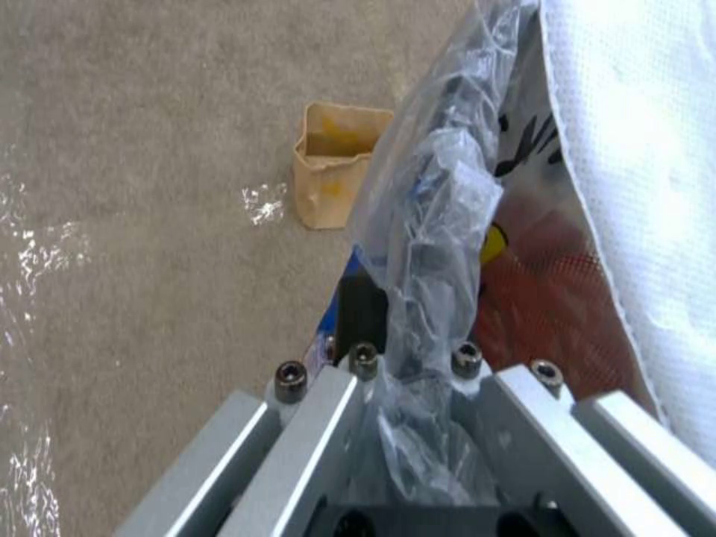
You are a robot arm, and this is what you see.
1. Work out how far pixel (307,291) is from pixel (82,413). Report lengths in millimeters. Tell me briefly.
~246 mm
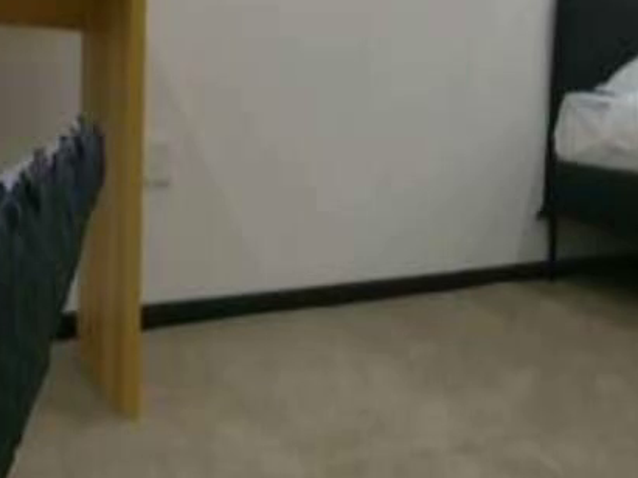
2. Work out how far pixel (606,16) is from pixel (556,312). Report lengths in millimeters. Tell me briefly.
~891 mm
